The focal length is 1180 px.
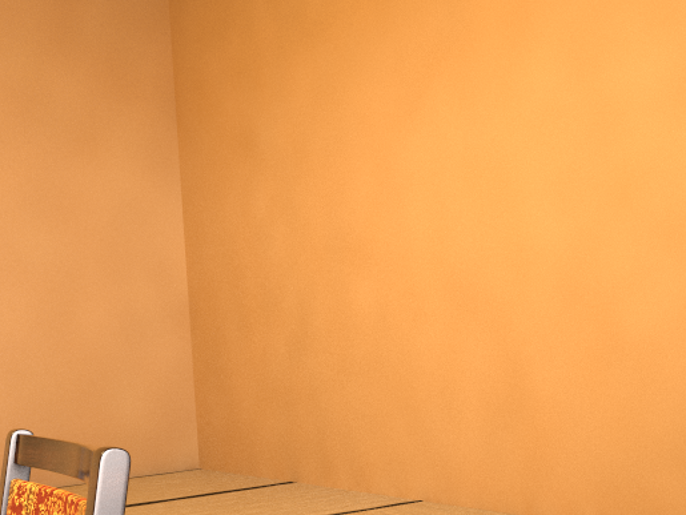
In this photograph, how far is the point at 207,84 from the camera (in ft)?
19.1

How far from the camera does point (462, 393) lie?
416cm

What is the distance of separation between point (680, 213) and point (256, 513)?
1.95m

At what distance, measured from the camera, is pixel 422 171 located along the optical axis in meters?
4.33

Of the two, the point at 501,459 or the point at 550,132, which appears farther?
the point at 501,459

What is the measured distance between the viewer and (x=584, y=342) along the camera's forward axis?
3648 millimetres

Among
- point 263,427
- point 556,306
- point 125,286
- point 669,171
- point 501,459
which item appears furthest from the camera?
point 125,286

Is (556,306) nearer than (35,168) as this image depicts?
Yes

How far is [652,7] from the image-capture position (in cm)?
339

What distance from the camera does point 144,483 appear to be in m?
5.52

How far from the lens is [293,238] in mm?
5143

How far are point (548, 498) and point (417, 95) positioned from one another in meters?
1.52

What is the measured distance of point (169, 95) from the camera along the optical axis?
6.14 meters

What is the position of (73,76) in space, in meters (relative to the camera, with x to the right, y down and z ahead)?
(-1.34, -0.90, 5.86)

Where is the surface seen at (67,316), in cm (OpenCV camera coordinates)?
(-135, 29, 573)

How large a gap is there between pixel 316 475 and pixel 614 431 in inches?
70.8

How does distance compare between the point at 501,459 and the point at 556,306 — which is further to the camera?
the point at 501,459

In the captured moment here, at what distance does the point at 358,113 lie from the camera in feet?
15.4

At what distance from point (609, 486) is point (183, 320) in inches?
118

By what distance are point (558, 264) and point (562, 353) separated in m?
0.28

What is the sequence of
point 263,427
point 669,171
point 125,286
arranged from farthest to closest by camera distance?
1. point 125,286
2. point 263,427
3. point 669,171

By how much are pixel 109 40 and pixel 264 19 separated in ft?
3.50

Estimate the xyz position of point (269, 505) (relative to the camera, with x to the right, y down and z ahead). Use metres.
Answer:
(-0.28, 0.96, 4.54)
